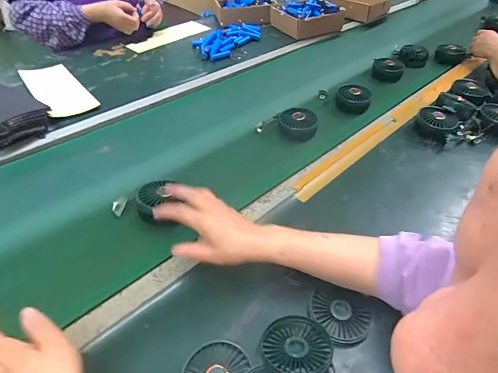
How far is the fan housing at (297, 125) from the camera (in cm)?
80.4
